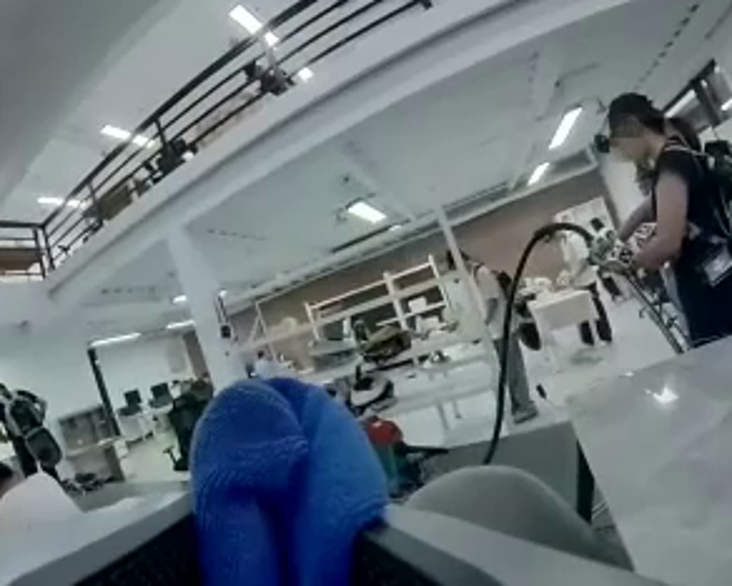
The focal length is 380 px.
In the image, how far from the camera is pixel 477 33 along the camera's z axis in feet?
7.508

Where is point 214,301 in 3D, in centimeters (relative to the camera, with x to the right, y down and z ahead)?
(-127.3, 6.6, 302.2)

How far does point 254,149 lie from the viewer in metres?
2.760

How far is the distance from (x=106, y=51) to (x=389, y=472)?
4979mm

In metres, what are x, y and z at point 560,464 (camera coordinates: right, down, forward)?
(1.082, 0.893, 1.918)

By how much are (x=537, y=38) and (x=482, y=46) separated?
0.368 meters

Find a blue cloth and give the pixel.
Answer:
(261,517)

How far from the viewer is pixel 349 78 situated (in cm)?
245.8

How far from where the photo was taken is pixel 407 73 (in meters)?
2.429

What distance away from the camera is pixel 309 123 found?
2632 millimetres

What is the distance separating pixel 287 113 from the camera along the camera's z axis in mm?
2575

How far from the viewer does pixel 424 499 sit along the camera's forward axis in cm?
61.1

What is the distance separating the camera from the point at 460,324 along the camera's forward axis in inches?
106.56

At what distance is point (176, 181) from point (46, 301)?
8.984 ft
